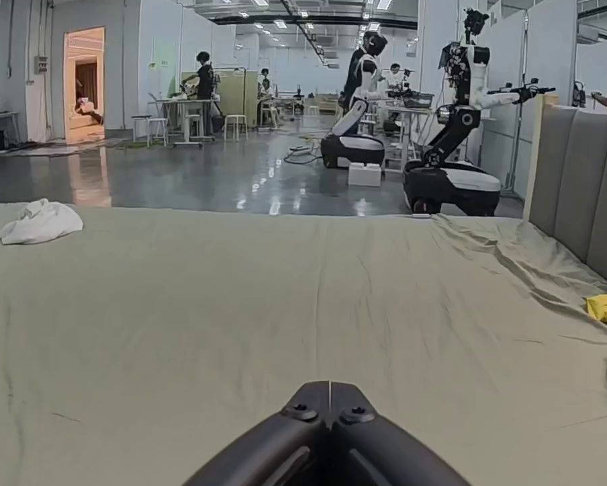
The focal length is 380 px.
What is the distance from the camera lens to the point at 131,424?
1.191 feet

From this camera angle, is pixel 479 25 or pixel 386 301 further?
pixel 479 25

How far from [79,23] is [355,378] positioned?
26.319ft

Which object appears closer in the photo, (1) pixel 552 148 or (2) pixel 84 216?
(1) pixel 552 148

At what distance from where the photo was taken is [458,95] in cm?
242.5

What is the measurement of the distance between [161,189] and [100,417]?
3.337m

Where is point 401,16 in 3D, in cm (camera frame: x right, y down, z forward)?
(173.7, -410.8, 596.3)

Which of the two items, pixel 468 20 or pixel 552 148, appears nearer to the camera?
pixel 552 148

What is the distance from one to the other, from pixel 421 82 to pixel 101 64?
5.805m

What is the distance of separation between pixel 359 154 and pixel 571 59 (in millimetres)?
2338

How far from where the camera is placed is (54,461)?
0.295m

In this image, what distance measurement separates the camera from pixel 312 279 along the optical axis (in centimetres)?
69.7

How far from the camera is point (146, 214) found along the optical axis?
104.8 cm

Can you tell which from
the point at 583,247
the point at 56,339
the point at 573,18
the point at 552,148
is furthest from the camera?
the point at 573,18

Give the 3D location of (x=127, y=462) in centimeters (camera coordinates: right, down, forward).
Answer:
(-17.6, 21.7, 31.6)

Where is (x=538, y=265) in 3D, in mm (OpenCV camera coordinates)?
(500, 54, 714)

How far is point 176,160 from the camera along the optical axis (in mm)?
4639

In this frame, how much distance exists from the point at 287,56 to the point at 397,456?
715.4cm

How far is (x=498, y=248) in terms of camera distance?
0.785 meters

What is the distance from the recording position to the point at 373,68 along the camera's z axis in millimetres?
3759

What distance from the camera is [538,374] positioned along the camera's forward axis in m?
0.425

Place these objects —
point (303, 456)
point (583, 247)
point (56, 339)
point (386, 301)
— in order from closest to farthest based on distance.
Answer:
point (303, 456), point (56, 339), point (386, 301), point (583, 247)

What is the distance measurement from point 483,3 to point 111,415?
434.8 centimetres
